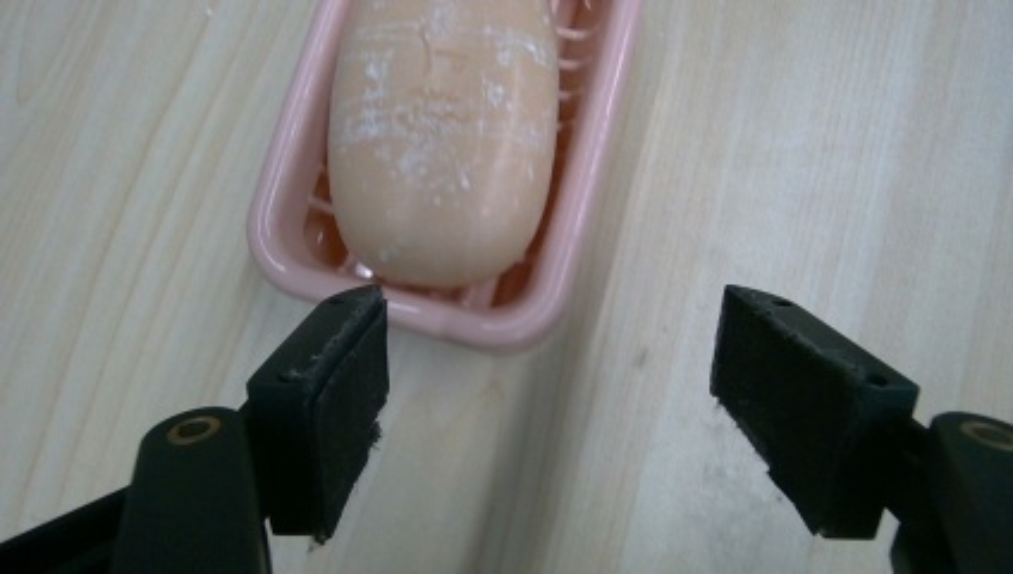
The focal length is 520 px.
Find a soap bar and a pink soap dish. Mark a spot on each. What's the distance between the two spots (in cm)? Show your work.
Soap bar: pixel (445, 96), depth ≈ 12.4 cm
Pink soap dish: pixel (493, 316), depth ≈ 12.6 cm
Gap in the image plane ≈ 5.4 cm
Depth gap = 12.6 - 12.4 = 0.2 cm
Straight-line distance = √(gap in the image plane² + depth gap²) = √(5.4² + 0.2²) = 5.4 cm
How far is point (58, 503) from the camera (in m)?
0.158
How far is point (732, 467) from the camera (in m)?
0.149
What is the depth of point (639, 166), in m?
0.162
